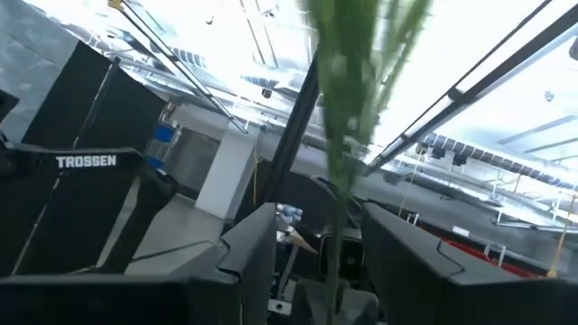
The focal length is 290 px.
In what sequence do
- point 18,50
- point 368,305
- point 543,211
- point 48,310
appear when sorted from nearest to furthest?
point 48,310 → point 368,305 → point 18,50 → point 543,211

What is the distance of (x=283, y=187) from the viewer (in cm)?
60.5

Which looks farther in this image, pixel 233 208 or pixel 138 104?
pixel 233 208

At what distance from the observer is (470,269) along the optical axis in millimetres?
61

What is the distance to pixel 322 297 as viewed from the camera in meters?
0.246

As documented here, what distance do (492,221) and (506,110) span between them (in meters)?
1.858

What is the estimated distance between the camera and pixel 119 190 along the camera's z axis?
265.8cm

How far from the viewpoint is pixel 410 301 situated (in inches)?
2.77

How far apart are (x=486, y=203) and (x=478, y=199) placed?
13.5cm

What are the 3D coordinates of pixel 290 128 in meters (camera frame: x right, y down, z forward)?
(0.000, -0.073, 0.603)

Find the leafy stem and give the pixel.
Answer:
[336, 208]

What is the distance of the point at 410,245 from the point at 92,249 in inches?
126.49

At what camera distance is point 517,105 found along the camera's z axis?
307.0 cm

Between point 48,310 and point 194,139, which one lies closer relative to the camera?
point 48,310

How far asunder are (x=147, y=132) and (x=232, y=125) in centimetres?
242.6

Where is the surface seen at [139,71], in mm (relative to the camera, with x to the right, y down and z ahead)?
(-2415, -1479, 4642)

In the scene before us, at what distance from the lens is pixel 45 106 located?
5.580 ft

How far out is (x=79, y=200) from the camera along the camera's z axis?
2249 mm
